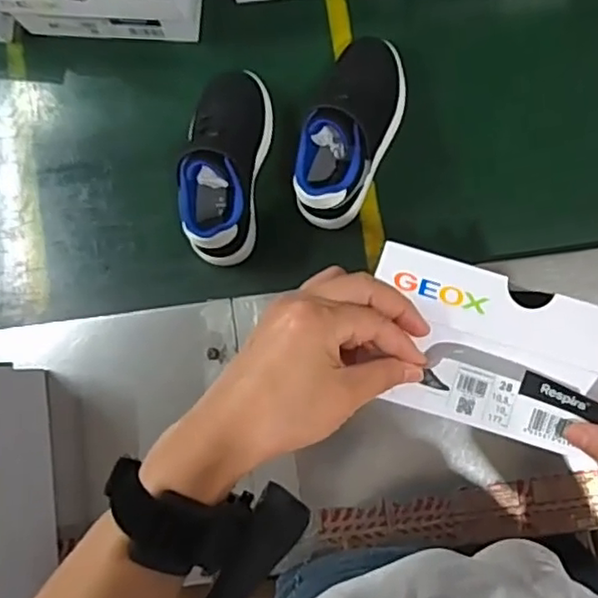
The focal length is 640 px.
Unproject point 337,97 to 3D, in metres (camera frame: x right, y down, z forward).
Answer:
(0.039, -0.188, 0.600)

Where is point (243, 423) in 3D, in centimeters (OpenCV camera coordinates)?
(-2.6, 6.2, 32.2)

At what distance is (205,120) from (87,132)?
15.9 centimetres

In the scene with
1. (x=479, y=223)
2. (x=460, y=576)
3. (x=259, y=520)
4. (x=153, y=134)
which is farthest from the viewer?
(x=153, y=134)

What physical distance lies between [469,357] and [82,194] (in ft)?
1.609

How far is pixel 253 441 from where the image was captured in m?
0.322

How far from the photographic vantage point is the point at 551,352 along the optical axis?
369 millimetres

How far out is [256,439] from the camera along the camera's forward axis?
322mm

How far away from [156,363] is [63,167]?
23.7cm

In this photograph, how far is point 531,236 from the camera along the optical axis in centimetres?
63.3

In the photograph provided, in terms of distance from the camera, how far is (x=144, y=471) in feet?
1.082

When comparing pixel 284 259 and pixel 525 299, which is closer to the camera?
pixel 525 299

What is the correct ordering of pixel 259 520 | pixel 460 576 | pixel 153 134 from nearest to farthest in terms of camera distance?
pixel 259 520 → pixel 460 576 → pixel 153 134

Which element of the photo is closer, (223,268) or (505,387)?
(505,387)

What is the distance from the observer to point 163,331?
25.58 inches

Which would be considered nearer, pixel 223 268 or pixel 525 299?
pixel 525 299

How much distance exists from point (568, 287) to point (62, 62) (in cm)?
58.4

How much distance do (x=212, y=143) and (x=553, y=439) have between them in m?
0.404

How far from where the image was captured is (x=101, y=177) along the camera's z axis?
2.322 ft

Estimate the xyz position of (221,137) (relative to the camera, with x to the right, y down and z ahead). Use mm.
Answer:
(-68, -149, 611)

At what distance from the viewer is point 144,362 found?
2.132 feet

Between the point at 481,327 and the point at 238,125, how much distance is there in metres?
0.354

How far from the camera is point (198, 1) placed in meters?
0.688
